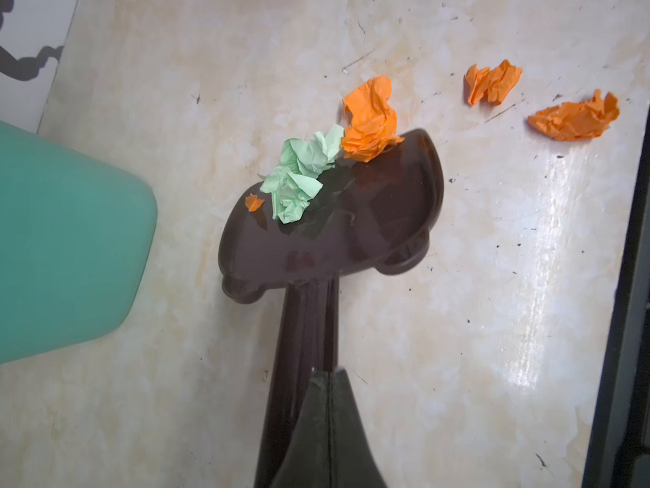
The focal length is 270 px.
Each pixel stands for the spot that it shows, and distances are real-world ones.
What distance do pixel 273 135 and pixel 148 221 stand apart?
0.17 metres

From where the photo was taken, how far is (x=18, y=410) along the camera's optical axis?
1.181 ft

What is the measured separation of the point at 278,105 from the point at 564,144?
254 mm

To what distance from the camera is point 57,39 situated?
1.426 ft

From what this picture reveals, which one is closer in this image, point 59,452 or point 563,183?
point 563,183

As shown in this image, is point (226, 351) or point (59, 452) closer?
point (226, 351)

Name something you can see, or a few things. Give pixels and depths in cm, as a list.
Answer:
- tiny orange shred [255, 202]: 26.4 cm

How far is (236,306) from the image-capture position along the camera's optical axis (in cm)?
27.7

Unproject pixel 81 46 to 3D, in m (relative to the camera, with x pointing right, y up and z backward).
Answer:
(-0.366, 0.278, -0.398)

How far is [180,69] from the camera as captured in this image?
33.1 cm

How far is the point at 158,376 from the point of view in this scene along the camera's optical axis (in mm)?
298

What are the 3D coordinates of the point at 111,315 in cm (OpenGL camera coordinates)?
(-23.1, -7.2, -29.8)

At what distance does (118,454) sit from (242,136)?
0.35m

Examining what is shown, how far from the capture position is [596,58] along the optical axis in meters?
0.20

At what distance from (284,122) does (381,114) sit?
4.04 inches

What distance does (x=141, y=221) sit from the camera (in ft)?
0.99

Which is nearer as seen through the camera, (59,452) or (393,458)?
(393,458)

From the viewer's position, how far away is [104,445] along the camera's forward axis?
0.31 meters
